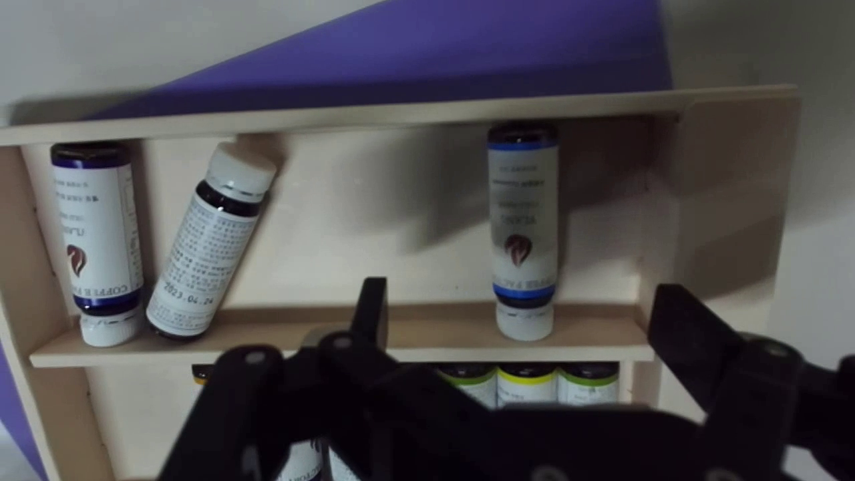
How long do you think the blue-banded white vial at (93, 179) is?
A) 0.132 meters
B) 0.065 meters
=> B
